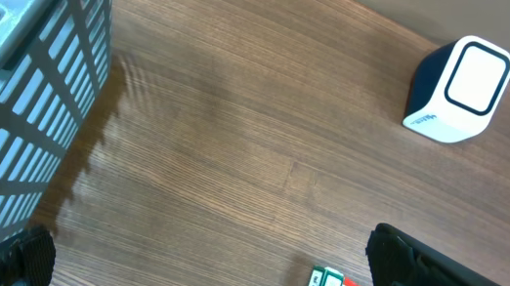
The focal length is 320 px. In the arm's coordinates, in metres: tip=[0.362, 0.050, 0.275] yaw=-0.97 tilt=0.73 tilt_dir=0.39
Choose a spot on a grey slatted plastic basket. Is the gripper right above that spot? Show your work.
Grey slatted plastic basket: at (4, 42)
Where the gripper would land: (165, 218)
Gap right in the picture ~ -0.075 m
Gap up in the picture ~ 0.068 m
Picture right, in the arm's axes = (cos(yaw), sin(yaw)) = (cos(-0.97), sin(-0.97)) = (0.565, -0.825)
Picture up, in the arm's axes = (-sin(yaw), cos(yaw)) = (0.825, 0.565)
Move = gap right * picture right + gap up * picture up = -0.075 * (0.565, -0.825) + 0.068 * (0.825, 0.565) = (0.014, 0.100) m
New position = tip + move = (0.362, 0.050) + (0.014, 0.100) = (0.376, 0.150) m
Length of the move = sqrt(0.014**2 + 0.100**2) = 0.101 m
Lined up (within 0.02 m)? 0.101 >= 0.02, so no
